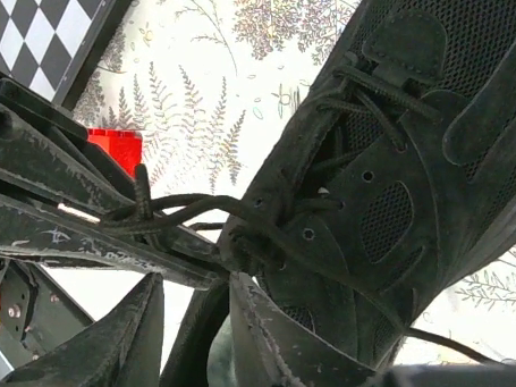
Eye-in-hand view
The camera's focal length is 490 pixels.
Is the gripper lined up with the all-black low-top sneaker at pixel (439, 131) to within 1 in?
No.
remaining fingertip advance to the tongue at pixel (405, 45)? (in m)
0.080 m ahead.
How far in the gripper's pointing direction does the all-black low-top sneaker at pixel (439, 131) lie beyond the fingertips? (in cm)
Still 5.4 cm.
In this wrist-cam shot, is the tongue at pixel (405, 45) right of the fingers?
Yes.
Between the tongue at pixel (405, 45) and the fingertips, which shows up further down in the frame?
The fingertips are further down in the frame.
